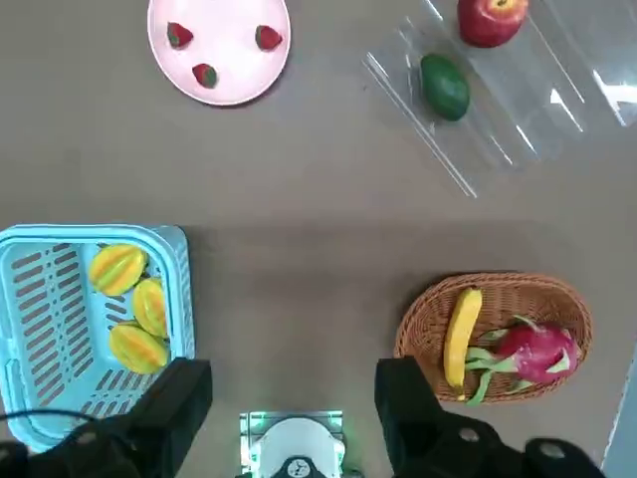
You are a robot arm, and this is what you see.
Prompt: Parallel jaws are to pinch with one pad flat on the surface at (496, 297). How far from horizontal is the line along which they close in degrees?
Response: Approx. 84 deg.

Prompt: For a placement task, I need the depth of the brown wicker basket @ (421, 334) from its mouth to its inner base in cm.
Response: Approx. 5.6 cm.

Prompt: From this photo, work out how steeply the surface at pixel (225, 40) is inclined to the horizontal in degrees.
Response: Approx. 1 deg.

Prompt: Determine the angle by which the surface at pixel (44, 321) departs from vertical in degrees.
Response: Approx. 5 deg.

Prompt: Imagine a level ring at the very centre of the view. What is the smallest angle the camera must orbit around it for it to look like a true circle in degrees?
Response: Approx. 15 deg.

